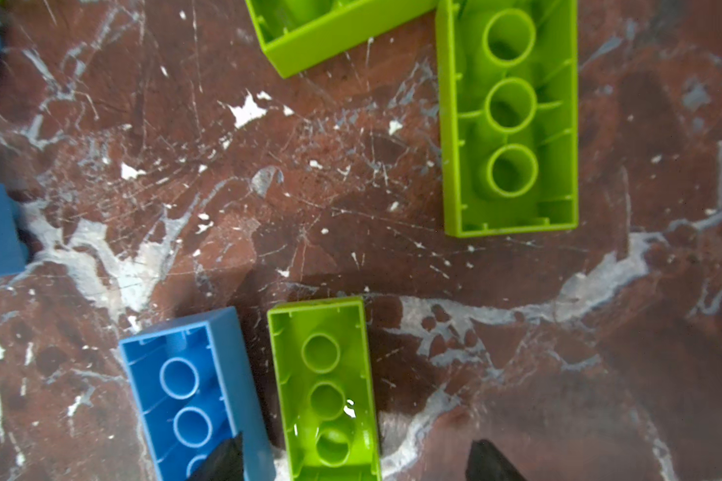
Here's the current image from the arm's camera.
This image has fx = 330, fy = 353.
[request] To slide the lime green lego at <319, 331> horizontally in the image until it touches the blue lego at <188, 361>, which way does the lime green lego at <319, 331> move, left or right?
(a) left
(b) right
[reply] a
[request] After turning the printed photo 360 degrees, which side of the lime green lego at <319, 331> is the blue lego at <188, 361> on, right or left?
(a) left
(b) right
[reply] a
